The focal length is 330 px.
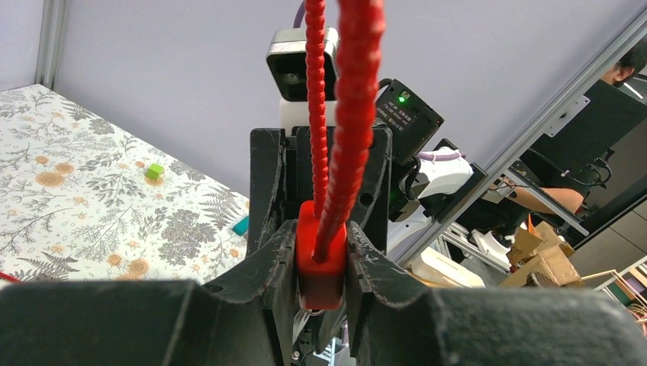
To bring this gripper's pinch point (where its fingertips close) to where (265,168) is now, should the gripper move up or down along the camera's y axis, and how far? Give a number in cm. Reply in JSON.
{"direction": "up", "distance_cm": 3.0}

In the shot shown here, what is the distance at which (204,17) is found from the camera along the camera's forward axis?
0.704 meters

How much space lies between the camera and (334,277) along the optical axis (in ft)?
0.368

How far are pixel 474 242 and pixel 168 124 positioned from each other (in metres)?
1.258

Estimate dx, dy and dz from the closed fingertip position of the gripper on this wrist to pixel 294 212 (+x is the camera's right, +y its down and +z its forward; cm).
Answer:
(-1.8, -0.2, 6.8)

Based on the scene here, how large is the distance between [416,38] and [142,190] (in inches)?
26.01

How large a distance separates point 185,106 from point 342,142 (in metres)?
0.840

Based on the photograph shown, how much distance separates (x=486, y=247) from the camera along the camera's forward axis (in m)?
1.385

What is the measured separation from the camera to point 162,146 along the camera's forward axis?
0.858 m

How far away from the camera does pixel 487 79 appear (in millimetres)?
705

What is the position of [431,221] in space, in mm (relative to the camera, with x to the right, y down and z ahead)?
(186, 61, 572)

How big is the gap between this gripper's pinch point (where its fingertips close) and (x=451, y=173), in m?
0.361

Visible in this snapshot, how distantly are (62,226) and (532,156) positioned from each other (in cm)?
106.0

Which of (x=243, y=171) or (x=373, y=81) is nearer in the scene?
(x=373, y=81)

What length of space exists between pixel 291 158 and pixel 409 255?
0.719m

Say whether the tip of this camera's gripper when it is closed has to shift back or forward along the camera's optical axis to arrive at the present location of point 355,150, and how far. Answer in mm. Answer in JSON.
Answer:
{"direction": "back", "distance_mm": 86}

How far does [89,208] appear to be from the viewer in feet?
1.961

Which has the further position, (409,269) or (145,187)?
(409,269)

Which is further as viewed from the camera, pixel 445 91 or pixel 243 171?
pixel 243 171

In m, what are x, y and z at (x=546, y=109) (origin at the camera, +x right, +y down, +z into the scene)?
(0.485, -0.169, 0.711)

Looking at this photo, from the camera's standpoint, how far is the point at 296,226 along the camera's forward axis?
133 mm

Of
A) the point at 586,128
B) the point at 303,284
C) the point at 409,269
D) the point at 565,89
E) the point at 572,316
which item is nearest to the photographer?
the point at 572,316

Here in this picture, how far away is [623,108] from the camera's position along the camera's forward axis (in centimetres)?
76.1

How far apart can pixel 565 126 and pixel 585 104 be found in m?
0.065

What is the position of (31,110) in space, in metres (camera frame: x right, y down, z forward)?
(-0.633, -0.163, 0.700)

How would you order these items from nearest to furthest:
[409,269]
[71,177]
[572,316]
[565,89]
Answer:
1. [572,316]
2. [71,177]
3. [565,89]
4. [409,269]

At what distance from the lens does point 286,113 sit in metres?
0.229
